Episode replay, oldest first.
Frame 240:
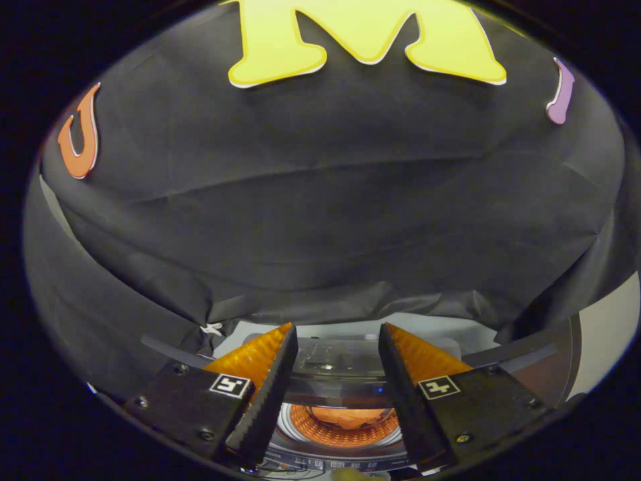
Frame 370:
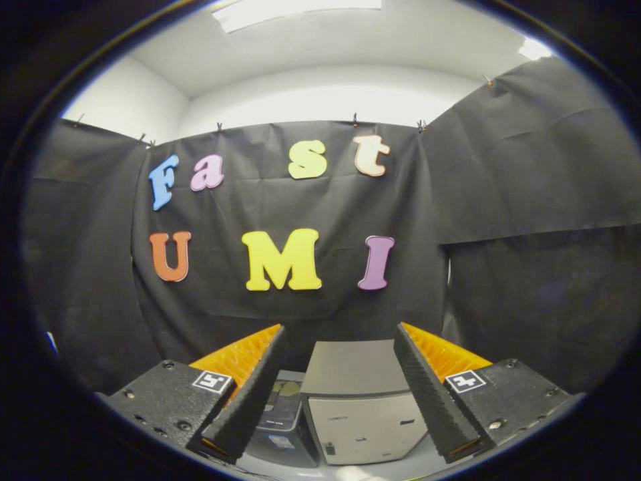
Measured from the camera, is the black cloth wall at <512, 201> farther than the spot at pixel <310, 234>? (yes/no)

no

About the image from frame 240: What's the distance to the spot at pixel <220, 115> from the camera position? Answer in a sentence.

The spot at pixel <220, 115> is at a depth of 0.229 metres.

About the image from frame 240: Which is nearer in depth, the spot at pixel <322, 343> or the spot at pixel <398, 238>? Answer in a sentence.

Of the two, the spot at pixel <322, 343> and the spot at pixel <398, 238>, the one nearest the camera is the spot at pixel <322, 343>.

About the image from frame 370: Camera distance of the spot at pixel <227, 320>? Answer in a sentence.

The spot at pixel <227, 320> is at a depth of 0.974 metres.

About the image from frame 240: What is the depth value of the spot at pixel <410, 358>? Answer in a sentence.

Relative to the camera, the spot at pixel <410, 358> sits at a depth of 0.092 metres.

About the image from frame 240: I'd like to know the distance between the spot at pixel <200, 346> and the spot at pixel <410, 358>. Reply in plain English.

Straight-line distance, the spot at pixel <200, 346> to the spot at pixel <410, 358>: 1.296 metres.

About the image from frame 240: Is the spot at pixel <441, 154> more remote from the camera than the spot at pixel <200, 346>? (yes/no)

no

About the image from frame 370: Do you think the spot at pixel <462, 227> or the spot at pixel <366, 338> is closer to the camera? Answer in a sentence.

Of the spot at pixel <366, 338> and the spot at pixel <462, 227>, the one nearer the lens is the spot at pixel <462, 227>.

